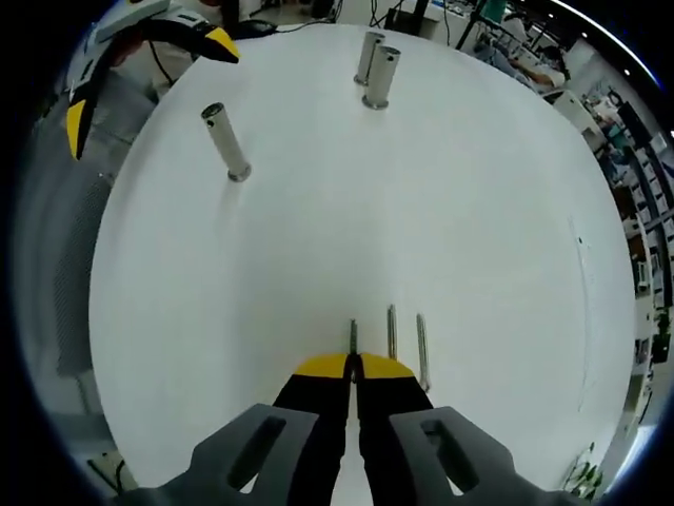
the surface at 349,92 z distance from camera (m) ... 0.19
real distance the surface at 349,92 to the surface at 212,205 (m) ... 0.17
3D dist the surface at 323,318 to the surface at 507,296 (m) ... 0.14
the surface at 186,369 depth (from camera) (m) ... 0.10
the surface at 507,296 distance from viewpoint (m) ... 0.14
camera range to the surface at 311,84 (m) ... 0.18
the surface at 464,94 distance from the surface at 186,369 (m) ... 0.43
